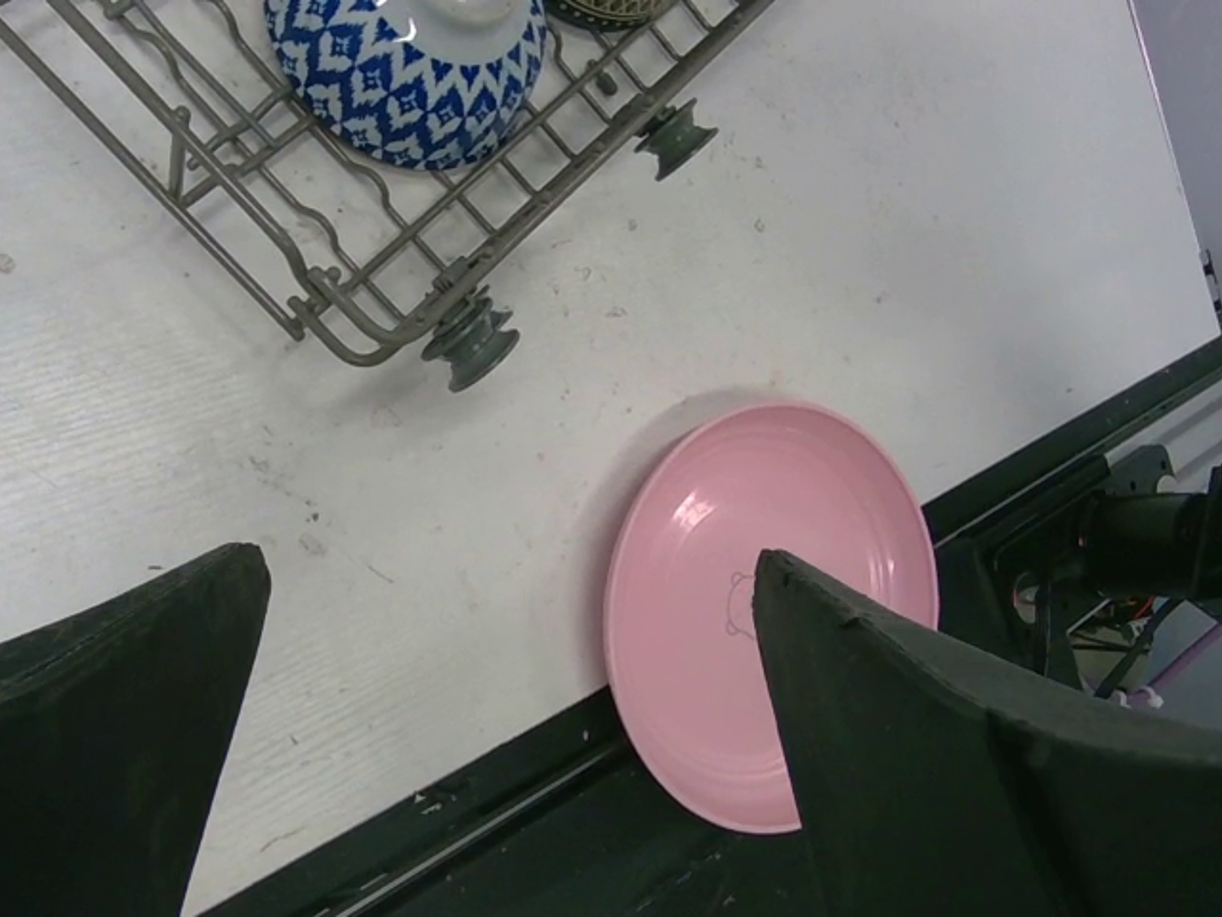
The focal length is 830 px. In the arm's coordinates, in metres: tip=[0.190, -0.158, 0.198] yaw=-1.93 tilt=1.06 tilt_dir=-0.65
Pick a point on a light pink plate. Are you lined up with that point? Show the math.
Light pink plate: at (779, 478)
Where the gripper would land, going straight down: (305, 557)
Offset right in the picture ≈ 0.229 m
Offset up in the picture ≈ 0.041 m
Picture right, in the arm's axes = (cos(yaw), sin(yaw)) = (cos(-1.93), sin(-1.93)) = (-0.352, -0.936)
Picture up, in the arm's axes = (-sin(yaw), cos(yaw)) = (0.936, -0.352)
Move = offset right × picture right + offset up × picture up = 0.229 × (-0.352, -0.936) + 0.041 × (0.936, -0.352) = (-0.042, -0.229) m
Target = tip + move = (0.190, -0.158) + (-0.042, -0.229) = (0.148, -0.387) m
Length of the move = √((-0.042)² + (-0.229)²) = 0.233 m
Lined up (within 0.02 m)? 0.233 ≥ 0.02, so no
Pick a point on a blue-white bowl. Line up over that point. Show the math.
Blue-white bowl: at (413, 71)
Where the gripper would land, going straight down: (305, 557)
Offset right in the picture ≈ 0.022 m
Offset up in the picture ≈ 0.177 m
Picture right, in the arm's axes = (cos(yaw), sin(yaw)) = (cos(-1.93), sin(-1.93)) = (-0.352, -0.936)
Picture up, in the arm's axes = (-sin(yaw), cos(yaw)) = (0.936, -0.352)
Move = offset right × picture right + offset up × picture up = 0.022 × (-0.352, -0.936) + 0.177 × (0.936, -0.352) = (0.158, -0.083) m
Target = tip + move = (0.190, -0.158) + (0.158, -0.083) = (0.348, -0.241) m
Length of the move = √(0.158² + (-0.083)²) = 0.178 m
Lined up before the move (within 0.02 m)? 0.178 ≥ 0.02, so no
